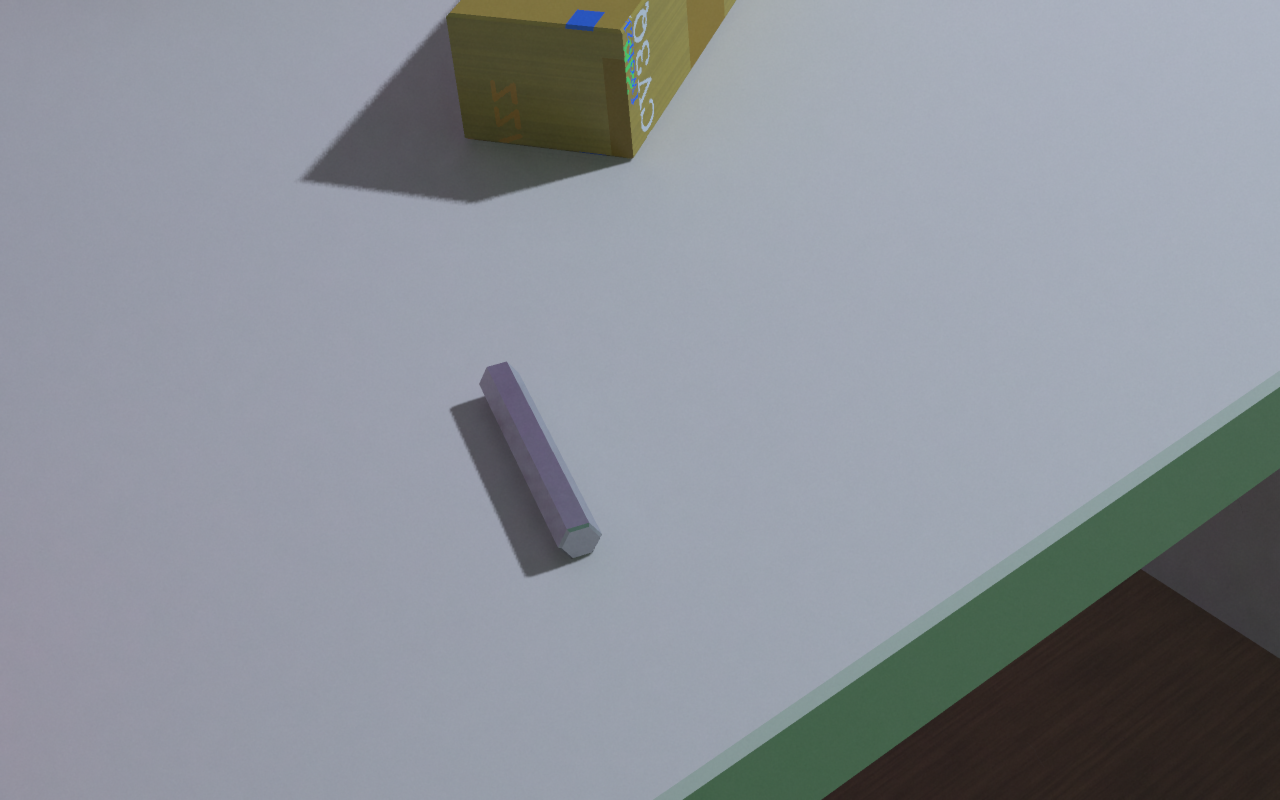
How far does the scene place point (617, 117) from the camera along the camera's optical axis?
1.516 feet

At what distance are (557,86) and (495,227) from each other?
0.136ft

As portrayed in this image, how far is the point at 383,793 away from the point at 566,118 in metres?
0.21

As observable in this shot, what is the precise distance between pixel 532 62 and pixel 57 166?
13.3 centimetres

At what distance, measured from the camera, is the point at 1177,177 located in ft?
1.46

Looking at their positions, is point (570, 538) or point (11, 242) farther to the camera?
point (11, 242)

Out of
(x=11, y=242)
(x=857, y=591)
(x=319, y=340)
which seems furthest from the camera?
(x=11, y=242)

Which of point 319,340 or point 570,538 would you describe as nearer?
point 570,538

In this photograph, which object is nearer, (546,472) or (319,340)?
(546,472)

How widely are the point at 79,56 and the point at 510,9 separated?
0.501 ft

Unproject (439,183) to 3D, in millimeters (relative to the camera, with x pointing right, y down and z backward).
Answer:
(-51, -55, -467)

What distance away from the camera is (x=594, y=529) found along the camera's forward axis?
35.3cm

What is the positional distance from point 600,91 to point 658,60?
0.02 meters

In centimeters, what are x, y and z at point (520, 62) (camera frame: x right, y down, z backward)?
(-3.0, -8.5, -46.2)

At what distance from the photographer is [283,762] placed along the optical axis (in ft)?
1.05

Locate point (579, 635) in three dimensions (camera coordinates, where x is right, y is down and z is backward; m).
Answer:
(-0.011, 0.043, -0.340)

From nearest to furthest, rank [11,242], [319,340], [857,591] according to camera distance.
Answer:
[857,591]
[319,340]
[11,242]

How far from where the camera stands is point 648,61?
468mm

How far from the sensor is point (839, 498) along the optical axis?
36.4 centimetres

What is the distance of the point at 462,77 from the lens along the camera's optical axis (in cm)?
47.1

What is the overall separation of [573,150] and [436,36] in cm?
8.1

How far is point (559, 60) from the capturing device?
45.7cm

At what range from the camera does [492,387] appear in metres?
0.39
